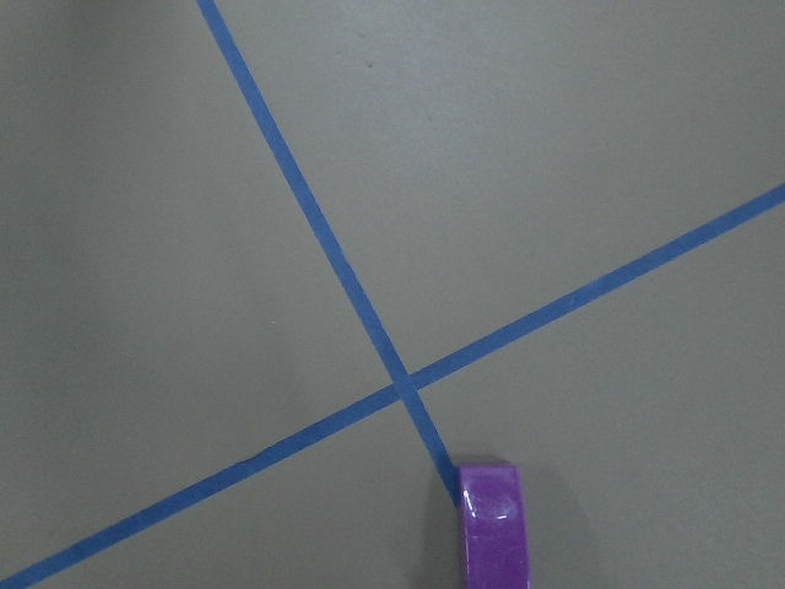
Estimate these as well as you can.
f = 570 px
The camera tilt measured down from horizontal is 81 deg.
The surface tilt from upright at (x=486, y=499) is 72 deg.
